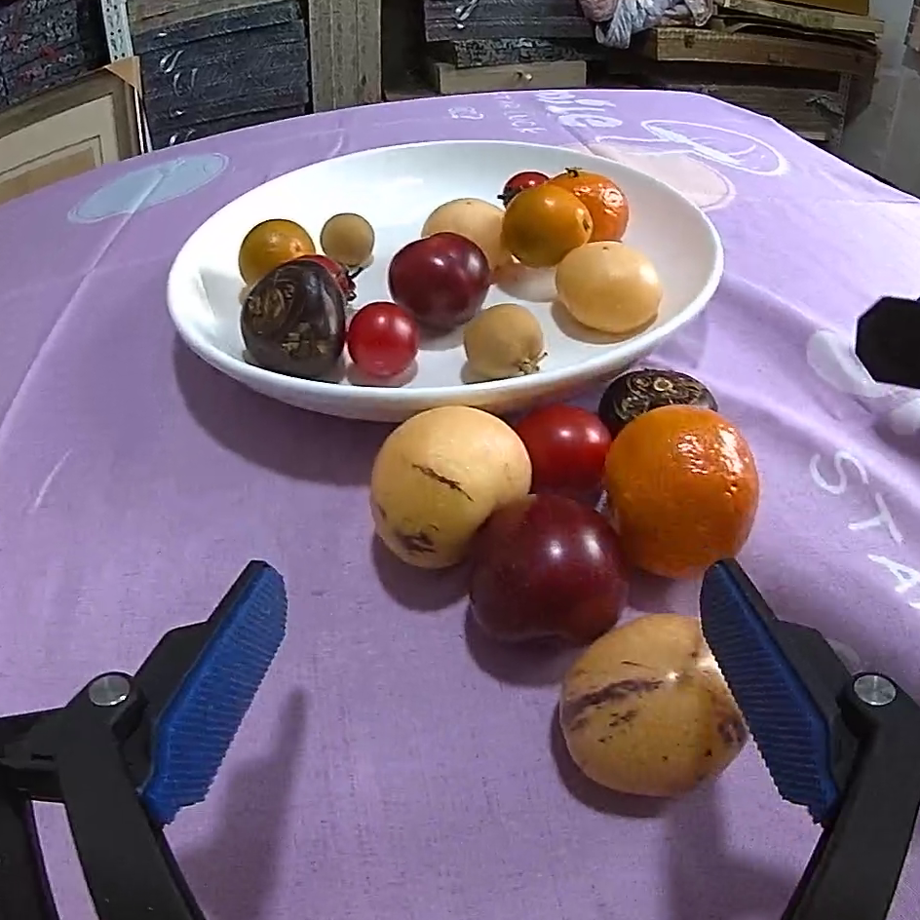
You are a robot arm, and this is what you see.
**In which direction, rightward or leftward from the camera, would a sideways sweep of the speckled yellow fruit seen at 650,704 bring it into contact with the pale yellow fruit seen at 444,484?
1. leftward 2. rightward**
1

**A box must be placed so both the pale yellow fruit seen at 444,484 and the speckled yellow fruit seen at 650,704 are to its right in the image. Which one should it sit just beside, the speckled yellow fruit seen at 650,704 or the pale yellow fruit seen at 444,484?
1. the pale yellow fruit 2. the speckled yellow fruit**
1

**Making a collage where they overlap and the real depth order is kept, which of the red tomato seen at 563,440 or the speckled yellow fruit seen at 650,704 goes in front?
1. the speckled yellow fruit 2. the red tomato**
1

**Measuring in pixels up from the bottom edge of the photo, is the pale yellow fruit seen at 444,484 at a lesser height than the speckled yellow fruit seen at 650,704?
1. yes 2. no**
2

